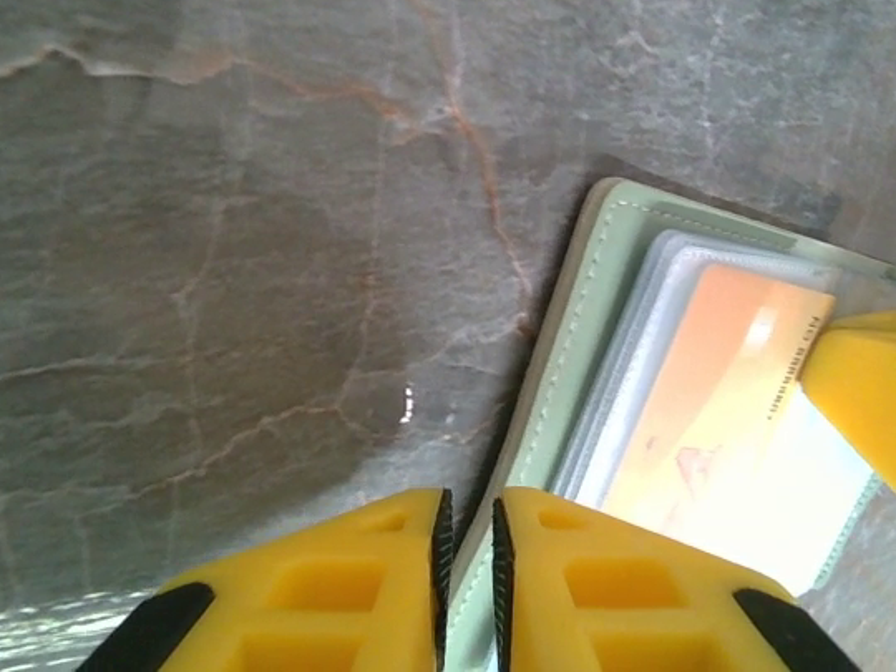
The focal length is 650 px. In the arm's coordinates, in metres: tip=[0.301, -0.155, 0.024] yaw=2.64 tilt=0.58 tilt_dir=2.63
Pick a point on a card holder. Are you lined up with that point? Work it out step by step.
Card holder: pixel (558, 374)
Going straight down, the gripper lands at: (424, 461)
Gap right in the image ≈ 0.023 m
Gap up in the image ≈ 0.009 m
Image right, in the arm's axes = (cos(yaw), sin(yaw)) = (cos(2.64), sin(2.64)) = (-0.877, 0.481)
Image up, in the arm's axes = (-sin(yaw), cos(yaw)) = (-0.481, -0.877)
Move = gap right × image right + gap up × image up = 0.023 × (-0.877, 0.481) + 0.009 × (-0.481, -0.877) = (-0.025, 0.003) m
New position = tip + move = (0.301, -0.155) + (-0.025, 0.003) = (0.276, -0.152) m
Length of the move = √((-0.025)² + 0.003²) = 0.025 m
Lined up (within 0.02 m)? 0.025 ≥ 0.02, so no
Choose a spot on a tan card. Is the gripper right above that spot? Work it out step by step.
Tan card: pixel (720, 390)
Going straight down, the gripper lands at: (424, 461)
Gap right in the image ≈ 0.062 m
Gap up in the image ≈ -0.007 m (as if seen from straight overhead; perspective puts the point's pixel above the landing spot)
Image right, in the arm's axes = (cos(yaw), sin(yaw)) = (cos(2.64), sin(2.64)) = (-0.877, 0.481)
Image up, in the arm's axes = (-sin(yaw), cos(yaw)) = (-0.481, -0.877)
Move = gap right × image right + gap up × image up = 0.062 × (-0.877, 0.481) + (-0.007) × (-0.481, -0.877) = (-0.051, 0.036) m
New position = tip + move = (0.301, -0.155) + (-0.051, 0.036) = (0.250, -0.119) m
Length of the move = √((-0.051)² + 0.036²) = 0.062 m
Lined up (within 0.02 m)? 0.062 ≥ 0.02, so no
